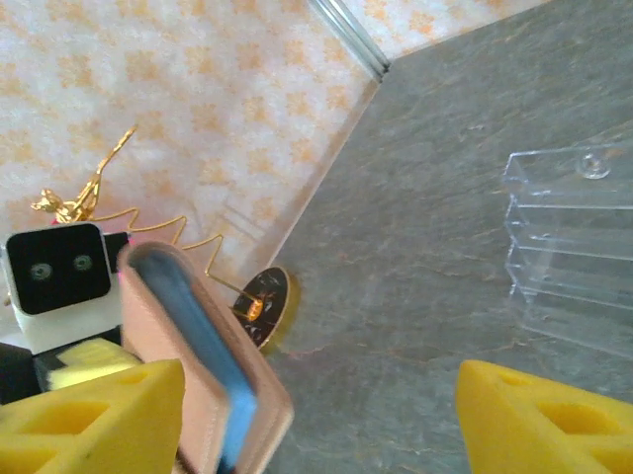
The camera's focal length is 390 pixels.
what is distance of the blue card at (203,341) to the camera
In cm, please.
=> 11.4
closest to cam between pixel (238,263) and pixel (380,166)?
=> pixel (380,166)
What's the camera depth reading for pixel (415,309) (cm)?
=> 40.3
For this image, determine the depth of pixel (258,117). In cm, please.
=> 73.0
